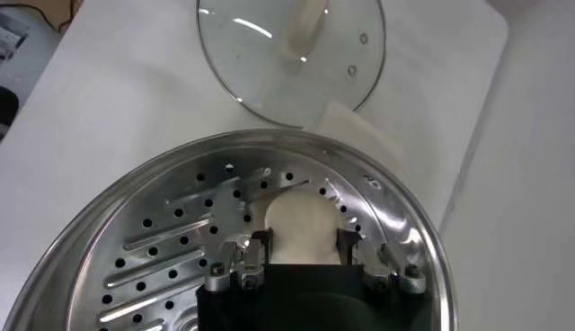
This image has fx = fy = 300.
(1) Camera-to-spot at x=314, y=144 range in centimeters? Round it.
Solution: 23 centimeters.
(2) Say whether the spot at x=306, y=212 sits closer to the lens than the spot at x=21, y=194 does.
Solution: Yes.
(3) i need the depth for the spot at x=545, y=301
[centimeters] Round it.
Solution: 33 centimeters.
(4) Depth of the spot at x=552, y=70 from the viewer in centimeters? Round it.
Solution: 45 centimeters.
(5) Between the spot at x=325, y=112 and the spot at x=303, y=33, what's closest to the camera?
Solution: The spot at x=325, y=112.
